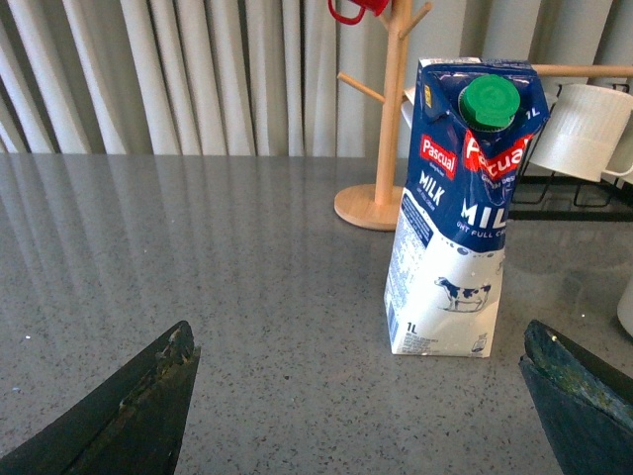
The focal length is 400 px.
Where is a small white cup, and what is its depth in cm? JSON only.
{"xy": [589, 118], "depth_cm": 43.6}
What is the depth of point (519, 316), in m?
0.346
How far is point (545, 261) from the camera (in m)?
0.425
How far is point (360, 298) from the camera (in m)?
0.364
